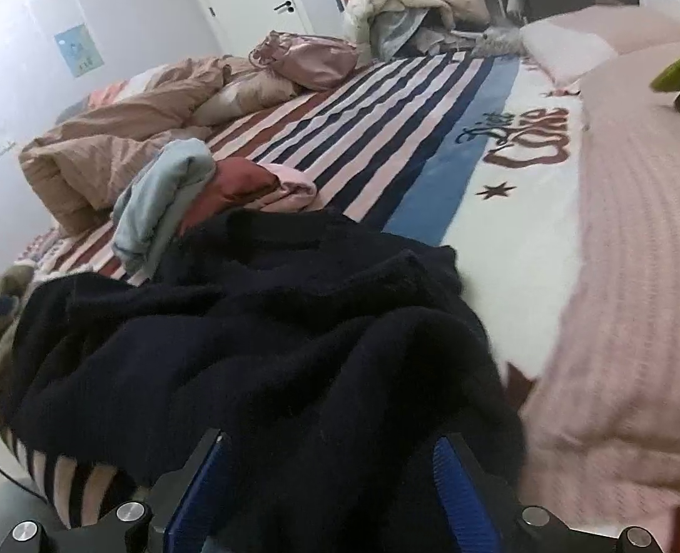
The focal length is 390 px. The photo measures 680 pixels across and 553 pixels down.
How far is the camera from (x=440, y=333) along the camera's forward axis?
16.1 cm

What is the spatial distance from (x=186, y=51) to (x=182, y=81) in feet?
8.47

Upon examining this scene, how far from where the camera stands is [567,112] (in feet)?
1.56

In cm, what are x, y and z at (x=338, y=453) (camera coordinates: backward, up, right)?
(-13.5, -6.6, 0.0)

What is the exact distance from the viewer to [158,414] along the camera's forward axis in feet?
0.56

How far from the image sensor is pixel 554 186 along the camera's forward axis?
33.8cm

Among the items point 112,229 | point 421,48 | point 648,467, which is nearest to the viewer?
point 648,467

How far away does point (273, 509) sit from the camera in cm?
13.5

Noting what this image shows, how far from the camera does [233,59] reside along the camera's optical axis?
1.14 metres

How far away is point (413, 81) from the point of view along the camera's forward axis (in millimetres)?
868

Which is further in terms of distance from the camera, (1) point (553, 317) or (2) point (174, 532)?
(1) point (553, 317)

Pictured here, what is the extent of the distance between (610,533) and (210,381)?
20.5 cm

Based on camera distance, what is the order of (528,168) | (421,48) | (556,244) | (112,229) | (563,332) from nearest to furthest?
(563,332) < (556,244) < (528,168) < (112,229) < (421,48)

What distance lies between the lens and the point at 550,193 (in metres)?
0.33

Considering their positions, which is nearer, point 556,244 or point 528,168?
point 556,244

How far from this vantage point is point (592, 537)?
5.7 centimetres

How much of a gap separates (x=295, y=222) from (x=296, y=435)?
0.26m

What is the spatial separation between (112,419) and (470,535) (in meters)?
0.20

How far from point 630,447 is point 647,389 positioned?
29mm

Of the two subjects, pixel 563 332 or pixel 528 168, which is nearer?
pixel 563 332

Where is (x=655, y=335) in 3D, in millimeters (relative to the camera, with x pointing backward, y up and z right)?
(-126, -19, 139)

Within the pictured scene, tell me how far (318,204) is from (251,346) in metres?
0.29

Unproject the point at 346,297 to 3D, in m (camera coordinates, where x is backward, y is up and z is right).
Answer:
(-0.214, -0.011, 0.003)
